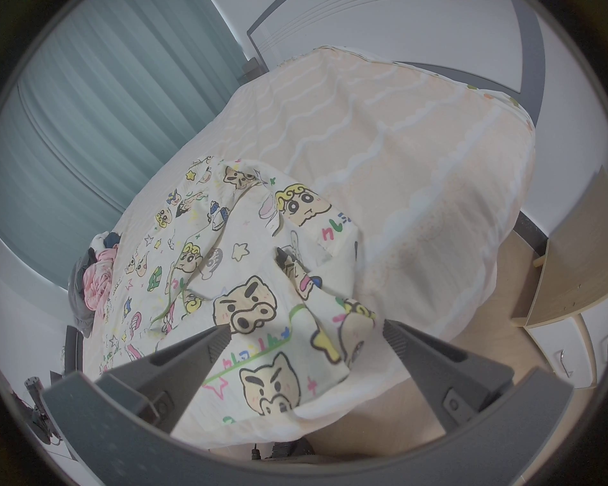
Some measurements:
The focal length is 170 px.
how far apart the point at (275,178) and the point at (236,112)
A) 760 millimetres
B) 531 millimetres
C) 371 millimetres
Answer: B) 531 millimetres
Next, the distance between the point at (196,149) and the point at (229,262).
A) 1397 millimetres
B) 701 millimetres
C) 352 millimetres
Answer: B) 701 millimetres
How much more remote from the camera is the point at (201,222) than the point at (275,178)?
A) 57 millimetres
B) 36 millimetres
Answer: A) 57 millimetres
The point at (232,109) nearer to the lens than the point at (229,262)?
A) Yes
B) No
Answer: B) No
